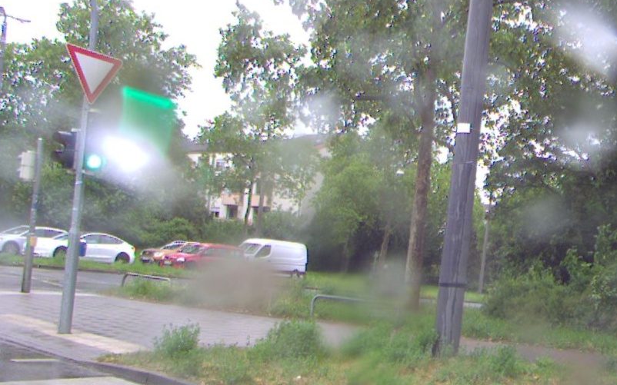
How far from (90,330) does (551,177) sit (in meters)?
25.1

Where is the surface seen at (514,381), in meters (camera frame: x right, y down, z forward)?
(2.35, 2.10, 8.43)

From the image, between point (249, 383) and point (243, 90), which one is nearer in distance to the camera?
point (249, 383)

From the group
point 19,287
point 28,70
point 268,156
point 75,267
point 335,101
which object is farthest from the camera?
point 268,156

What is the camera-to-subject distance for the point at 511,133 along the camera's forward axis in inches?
1333

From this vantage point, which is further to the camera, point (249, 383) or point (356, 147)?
point (356, 147)

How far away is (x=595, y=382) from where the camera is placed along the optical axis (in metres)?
8.36

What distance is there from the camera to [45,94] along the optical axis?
156 feet

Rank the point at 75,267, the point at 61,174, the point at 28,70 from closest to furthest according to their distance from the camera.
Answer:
the point at 75,267 → the point at 28,70 → the point at 61,174

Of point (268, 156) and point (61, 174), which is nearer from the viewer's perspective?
point (268, 156)

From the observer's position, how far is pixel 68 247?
3472cm

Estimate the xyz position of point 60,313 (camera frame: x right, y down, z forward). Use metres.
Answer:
(-4.15, 2.07, 14.22)

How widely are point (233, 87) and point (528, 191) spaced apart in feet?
61.8

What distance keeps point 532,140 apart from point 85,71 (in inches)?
870

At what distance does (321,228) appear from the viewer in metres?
66.1

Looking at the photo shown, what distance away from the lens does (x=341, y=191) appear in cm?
6255

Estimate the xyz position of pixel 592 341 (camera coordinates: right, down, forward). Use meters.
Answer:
(5.46, 2.73, 13.83)

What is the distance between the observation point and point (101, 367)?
31.3ft

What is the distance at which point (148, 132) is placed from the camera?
50314 millimetres

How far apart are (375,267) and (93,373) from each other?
60.5 metres

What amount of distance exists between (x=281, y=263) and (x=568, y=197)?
22.6 meters

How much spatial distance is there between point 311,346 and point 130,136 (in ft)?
119

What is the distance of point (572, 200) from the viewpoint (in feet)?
98.5
